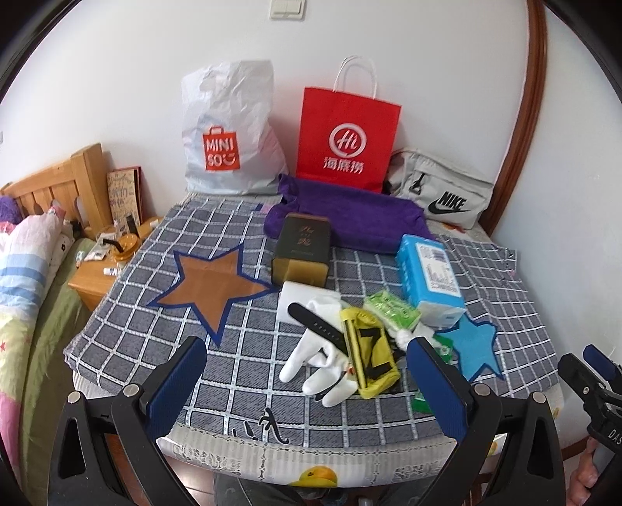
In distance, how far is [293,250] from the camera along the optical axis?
331mm

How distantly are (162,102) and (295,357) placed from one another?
77.9 centimetres

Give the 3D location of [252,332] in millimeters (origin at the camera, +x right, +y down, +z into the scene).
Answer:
(-71, 80, 295)

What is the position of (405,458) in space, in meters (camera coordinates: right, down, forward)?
(0.113, 0.217, 0.195)

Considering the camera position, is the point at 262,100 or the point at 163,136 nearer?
the point at 262,100

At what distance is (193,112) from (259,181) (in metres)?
0.23

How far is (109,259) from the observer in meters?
0.55

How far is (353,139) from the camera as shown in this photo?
0.49 metres

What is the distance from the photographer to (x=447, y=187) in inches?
21.10

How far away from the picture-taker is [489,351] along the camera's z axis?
300 millimetres

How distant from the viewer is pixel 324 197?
56.9 centimetres

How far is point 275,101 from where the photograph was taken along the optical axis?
0.52m

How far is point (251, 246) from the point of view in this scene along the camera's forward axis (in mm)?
416

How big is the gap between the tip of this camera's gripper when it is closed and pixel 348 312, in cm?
13.7

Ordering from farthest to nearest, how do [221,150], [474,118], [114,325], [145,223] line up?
1. [145,223]
2. [474,118]
3. [221,150]
4. [114,325]

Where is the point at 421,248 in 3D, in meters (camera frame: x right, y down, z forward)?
(0.200, -0.039, 0.383)

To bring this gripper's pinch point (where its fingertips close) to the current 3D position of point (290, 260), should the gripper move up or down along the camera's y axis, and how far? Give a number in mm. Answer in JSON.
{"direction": "up", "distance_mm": 49}

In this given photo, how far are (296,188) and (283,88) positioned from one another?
11.36 inches

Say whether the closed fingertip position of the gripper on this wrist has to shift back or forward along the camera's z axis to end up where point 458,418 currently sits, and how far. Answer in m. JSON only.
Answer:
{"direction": "back", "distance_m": 0.072}

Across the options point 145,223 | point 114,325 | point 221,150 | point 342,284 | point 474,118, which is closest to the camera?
point 114,325

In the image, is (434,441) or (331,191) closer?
(434,441)

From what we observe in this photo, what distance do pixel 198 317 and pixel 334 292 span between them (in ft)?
0.62

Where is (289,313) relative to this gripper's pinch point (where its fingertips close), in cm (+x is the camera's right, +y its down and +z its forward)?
(-2.1, 1.5, 14.5)

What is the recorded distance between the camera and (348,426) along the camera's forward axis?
0.22m

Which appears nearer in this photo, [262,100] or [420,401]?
[420,401]

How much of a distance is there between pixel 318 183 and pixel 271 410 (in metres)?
0.51

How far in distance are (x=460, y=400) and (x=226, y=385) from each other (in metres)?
0.25
